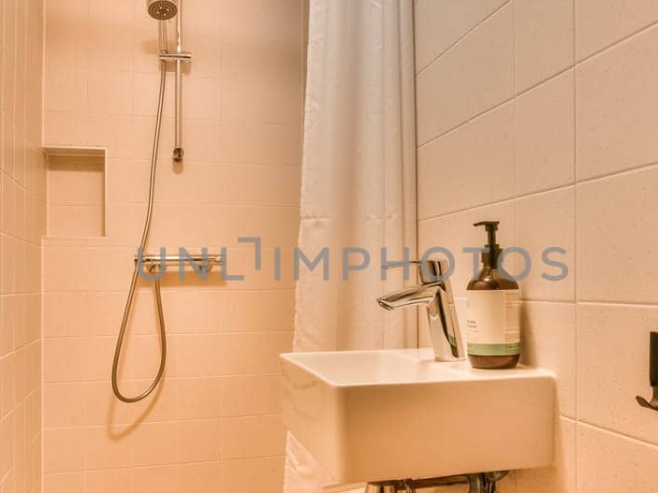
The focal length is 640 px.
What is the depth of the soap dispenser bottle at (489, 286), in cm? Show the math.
Edges: (493, 220), (493, 370)
Actual size ≈ 22.2 cm
Size in the image = 370 - 220 = 150 px
Distance = focal length * actual size / size in the image = 640 * 22.2 / 150 = 94.7 cm
